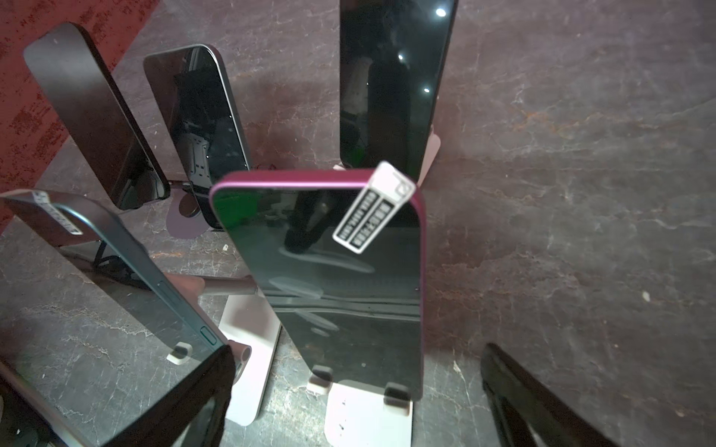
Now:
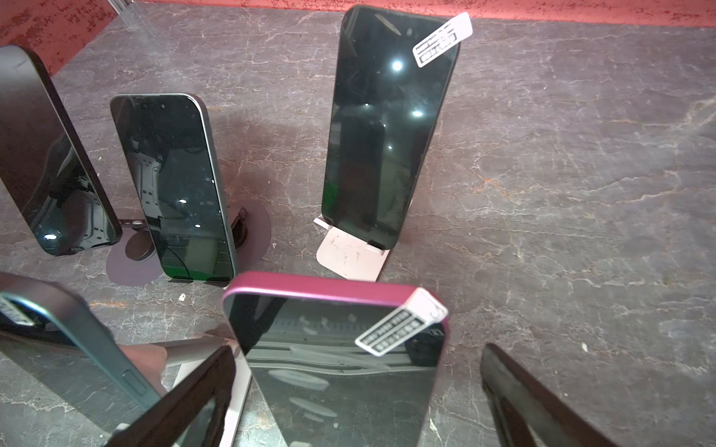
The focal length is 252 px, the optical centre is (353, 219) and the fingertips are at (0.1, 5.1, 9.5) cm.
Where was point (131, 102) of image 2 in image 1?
[158, 60]
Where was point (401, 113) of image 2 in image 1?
[411, 26]
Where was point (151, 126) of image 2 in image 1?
[180, 87]
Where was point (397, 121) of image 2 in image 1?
[408, 36]
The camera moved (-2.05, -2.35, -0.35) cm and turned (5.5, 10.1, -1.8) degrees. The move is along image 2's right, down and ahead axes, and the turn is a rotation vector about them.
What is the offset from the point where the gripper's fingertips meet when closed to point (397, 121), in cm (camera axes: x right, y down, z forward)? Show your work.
Match in image 1: (408, 36)
Lens distortion: small, but non-square pixels can throw off triangulation
Depth by eye ~ 16.0 cm
Right of the camera ~ 2.8 cm
Down from the camera ~ -5.8 cm
Offset = (right, down, depth) - fingertips = (2.8, -5.8, 16.0) - (0.1, 5.1, 9.5) = (2.7, -10.9, 6.5) cm
Between the fingers? no
